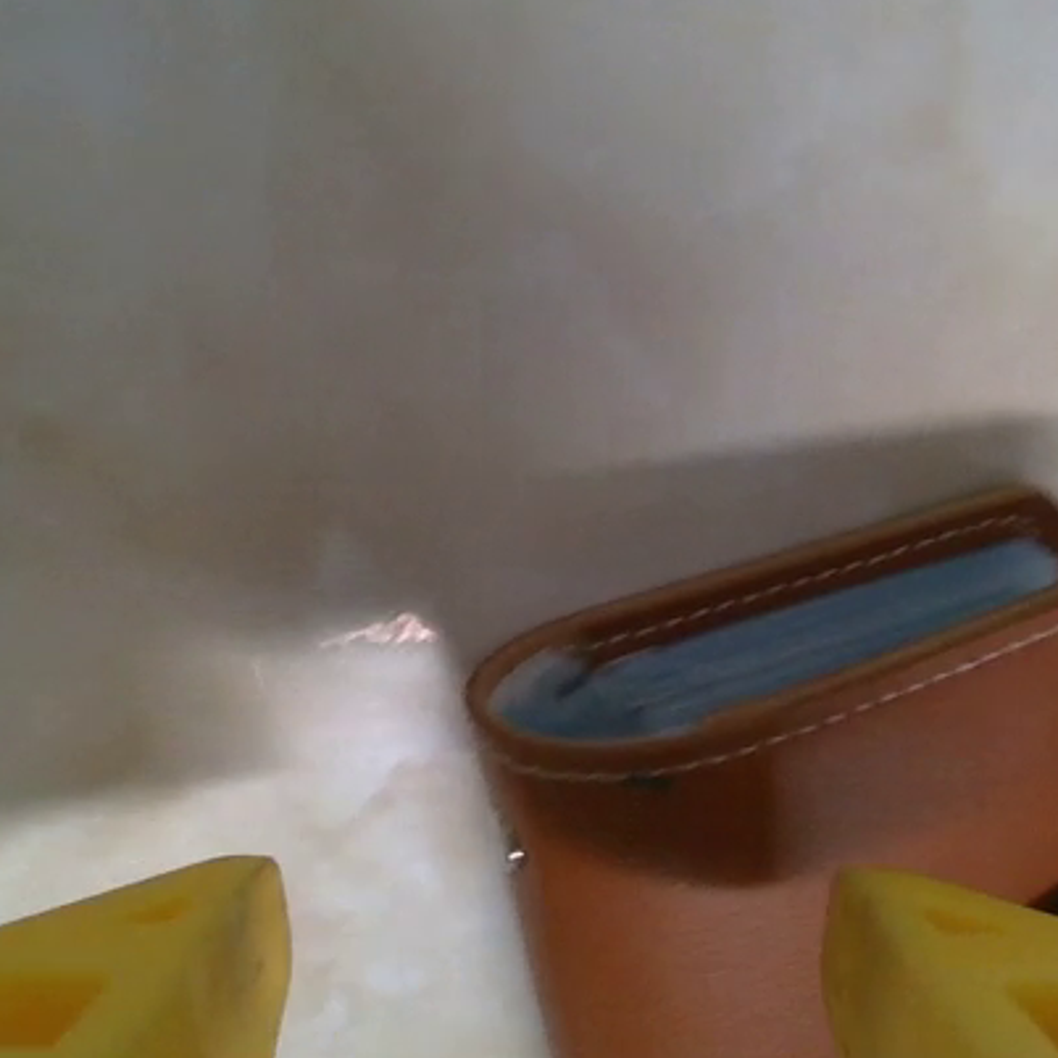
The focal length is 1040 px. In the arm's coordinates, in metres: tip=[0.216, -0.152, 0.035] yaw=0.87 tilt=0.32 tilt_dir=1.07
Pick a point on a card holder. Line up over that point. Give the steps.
Card holder: pixel (830, 817)
Where the gripper would land: (540, 876)
Offset right in the image ≈ 0.027 m
Offset up in the image ≈ 0.005 m
Image right, in the arm's axes = (cos(yaw), sin(yaw)) = (cos(0.87), sin(0.87)) = (0.645, 0.764)
Image up, in the arm's axes = (-sin(yaw), cos(yaw)) = (-0.764, 0.645)
Move = offset right × image right + offset up × image up = 0.027 × (0.645, 0.764) + 0.005 × (-0.764, 0.645) = (0.014, 0.024) m
Target = tip + move = (0.216, -0.152) + (0.014, 0.024) = (0.230, -0.128) m
Distance to move = √(0.014² + 0.024²) = 0.028 m
Lined up to begin with (within 0.02 m)? 0.028 ≥ 0.02, so no
